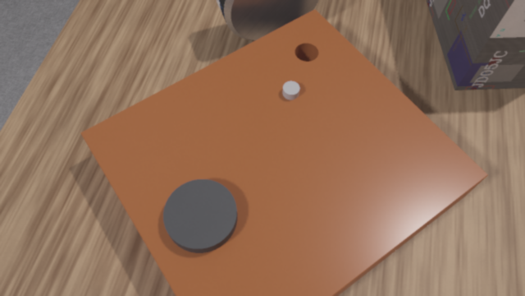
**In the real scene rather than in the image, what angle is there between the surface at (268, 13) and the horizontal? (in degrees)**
90°

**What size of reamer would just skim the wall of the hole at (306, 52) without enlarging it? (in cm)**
1.8 centimetres

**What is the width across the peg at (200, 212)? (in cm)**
4.4 centimetres

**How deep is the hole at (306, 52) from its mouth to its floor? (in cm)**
1.7 centimetres

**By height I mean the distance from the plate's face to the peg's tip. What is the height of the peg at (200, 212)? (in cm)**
0.9 centimetres

